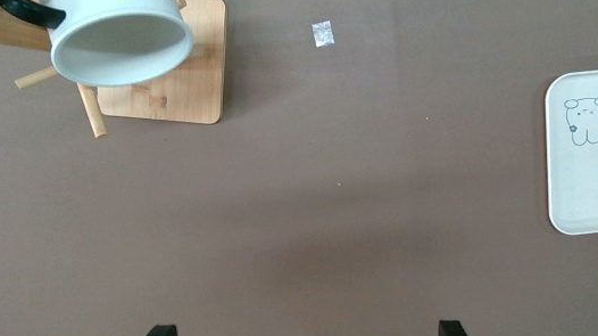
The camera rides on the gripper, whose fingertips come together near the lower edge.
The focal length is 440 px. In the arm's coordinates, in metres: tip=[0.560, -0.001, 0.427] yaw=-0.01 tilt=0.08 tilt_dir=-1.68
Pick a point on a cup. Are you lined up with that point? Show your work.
Cup: at (109, 13)
Spot straight below the gripper: (333, 158)
Gap right in the image: about -0.133 m
Gap up in the image: about 0.140 m
Image right, in the arm's axes = (cos(yaw), sin(yaw)) = (cos(-0.01), sin(-0.01)) = (1.000, -0.010)
Image up, in the arm's axes = (-sin(yaw), cos(yaw)) = (0.010, 1.000)
Move = gap right * image right + gap up * image up = -0.133 * (1.000, -0.010) + 0.140 * (0.010, 1.000) = (-0.132, 0.141) m
Goal = tip + move = (0.560, -0.001) + (-0.132, 0.141) = (0.428, 0.140) m
Distance to move = sqrt((-0.132)^2 + 0.141^2) = 0.193 m
Lined up (within 0.02 m)? 0.193 >= 0.02, so no
